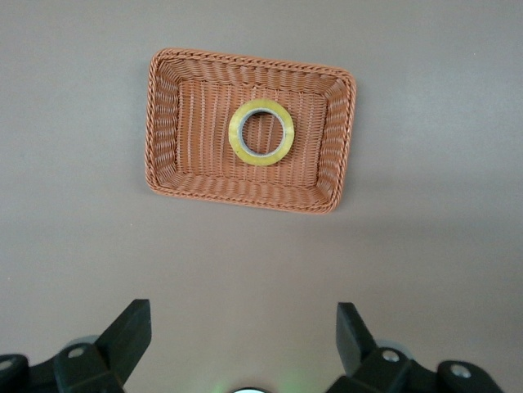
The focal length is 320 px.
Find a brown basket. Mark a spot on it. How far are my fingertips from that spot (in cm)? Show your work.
Where the fingertips would meet: at (244, 319), depth ≈ 16.4 cm
Brown basket: at (198, 88), depth ≈ 57.8 cm
Forward = object depth − fingertip depth = 57.8 − 16.4 = 41.4 cm
Right of the fingertips ≈ -10.9 cm
Down from the fingertips ≈ -26.7 cm
Straight-line distance = √(forward² + right² + down²) = √(41.4² + (-10.9)² + (-26.7)²) = 50.5 cm
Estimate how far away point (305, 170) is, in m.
0.60
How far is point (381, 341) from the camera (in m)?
0.67
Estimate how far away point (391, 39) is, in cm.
56.2
